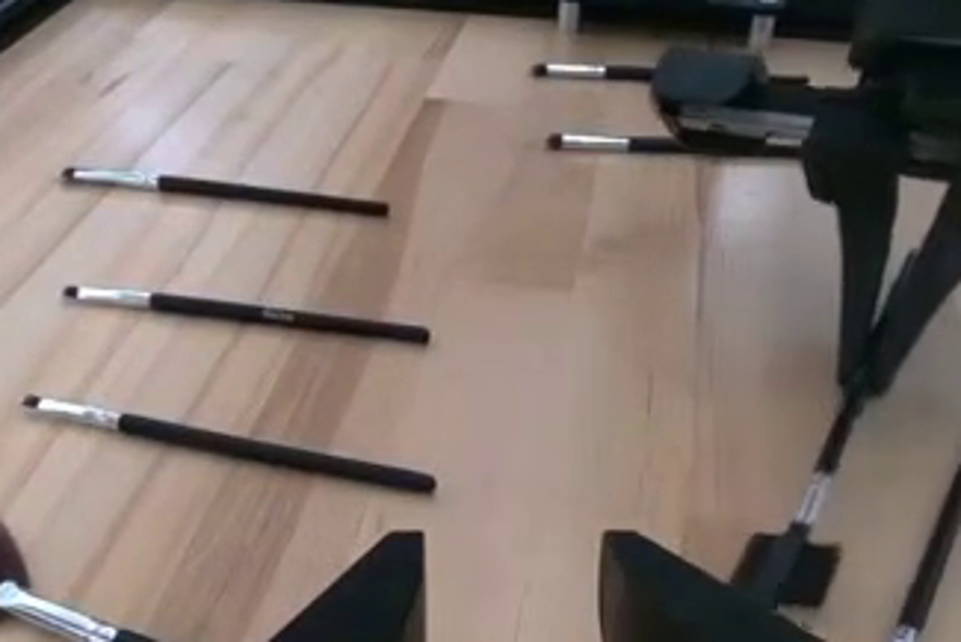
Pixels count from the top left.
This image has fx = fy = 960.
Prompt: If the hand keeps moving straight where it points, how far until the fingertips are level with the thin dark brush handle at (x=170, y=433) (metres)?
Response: Looks like 0.185 metres.

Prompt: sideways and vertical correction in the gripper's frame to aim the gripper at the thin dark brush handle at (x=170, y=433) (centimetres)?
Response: It's 9.3 centimetres left and 5.4 centimetres down.

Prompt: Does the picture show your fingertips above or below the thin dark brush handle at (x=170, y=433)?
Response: In the picture, the fingertips are below the thin dark brush handle at (x=170, y=433).

